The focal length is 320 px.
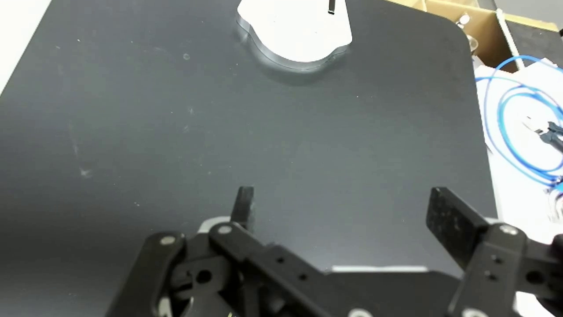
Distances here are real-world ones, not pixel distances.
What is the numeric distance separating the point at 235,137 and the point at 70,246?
0.732ft

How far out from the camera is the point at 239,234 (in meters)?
0.11

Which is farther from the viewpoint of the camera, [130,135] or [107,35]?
[107,35]

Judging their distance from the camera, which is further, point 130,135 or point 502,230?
point 130,135

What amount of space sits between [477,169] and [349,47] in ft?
0.93

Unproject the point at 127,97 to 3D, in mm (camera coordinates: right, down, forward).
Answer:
(-205, -81, 423)

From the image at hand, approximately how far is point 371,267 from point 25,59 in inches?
20.22

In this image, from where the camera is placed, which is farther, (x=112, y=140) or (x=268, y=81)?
(x=268, y=81)

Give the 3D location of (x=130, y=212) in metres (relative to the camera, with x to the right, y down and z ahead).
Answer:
(-0.176, 0.060, 0.371)

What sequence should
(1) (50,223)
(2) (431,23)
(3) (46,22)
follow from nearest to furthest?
(1) (50,223) → (3) (46,22) → (2) (431,23)

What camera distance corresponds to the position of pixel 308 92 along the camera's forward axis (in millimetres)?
490

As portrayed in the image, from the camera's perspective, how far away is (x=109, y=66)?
433mm

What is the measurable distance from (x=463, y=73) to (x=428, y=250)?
1.115ft

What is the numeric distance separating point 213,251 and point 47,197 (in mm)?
342

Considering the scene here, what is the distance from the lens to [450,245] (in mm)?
140

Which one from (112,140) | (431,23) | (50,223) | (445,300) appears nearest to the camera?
(445,300)

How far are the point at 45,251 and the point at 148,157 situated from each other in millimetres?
142

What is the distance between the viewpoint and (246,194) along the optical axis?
5.66 inches

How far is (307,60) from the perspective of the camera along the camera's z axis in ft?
1.59

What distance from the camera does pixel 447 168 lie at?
49.4 centimetres

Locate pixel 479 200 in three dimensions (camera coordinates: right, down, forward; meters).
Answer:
(0.293, 0.060, 0.484)

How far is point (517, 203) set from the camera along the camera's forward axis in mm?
523

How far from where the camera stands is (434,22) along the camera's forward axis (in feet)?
2.03
